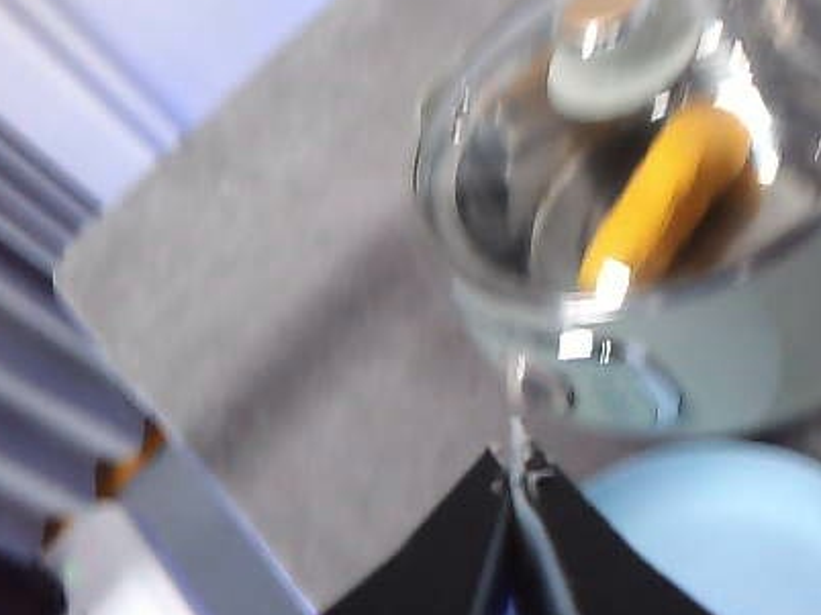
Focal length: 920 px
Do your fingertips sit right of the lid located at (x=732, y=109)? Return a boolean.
false
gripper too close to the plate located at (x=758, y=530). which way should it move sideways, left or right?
left
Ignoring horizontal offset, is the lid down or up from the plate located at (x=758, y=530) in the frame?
up
